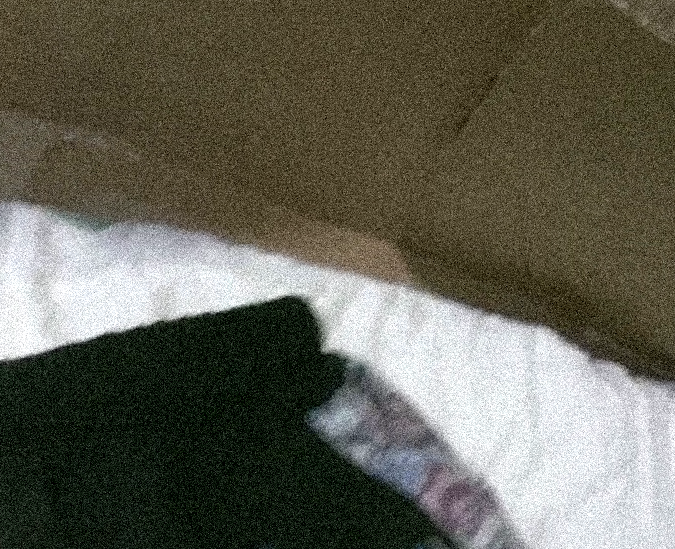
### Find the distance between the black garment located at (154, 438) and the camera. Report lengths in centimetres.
21.5

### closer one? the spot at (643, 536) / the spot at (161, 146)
spot at (643, 536)

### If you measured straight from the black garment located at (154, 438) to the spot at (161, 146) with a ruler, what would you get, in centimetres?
19.3

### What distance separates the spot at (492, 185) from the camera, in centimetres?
30.2

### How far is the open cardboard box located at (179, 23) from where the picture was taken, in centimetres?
27.7

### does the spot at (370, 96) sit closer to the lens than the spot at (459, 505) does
No.

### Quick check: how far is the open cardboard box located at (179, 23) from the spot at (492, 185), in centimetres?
17.5

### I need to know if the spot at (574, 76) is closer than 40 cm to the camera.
Yes.

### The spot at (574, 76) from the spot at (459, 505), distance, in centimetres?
19.0

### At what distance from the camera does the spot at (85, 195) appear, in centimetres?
32.7

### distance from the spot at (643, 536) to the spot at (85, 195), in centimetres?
37.0

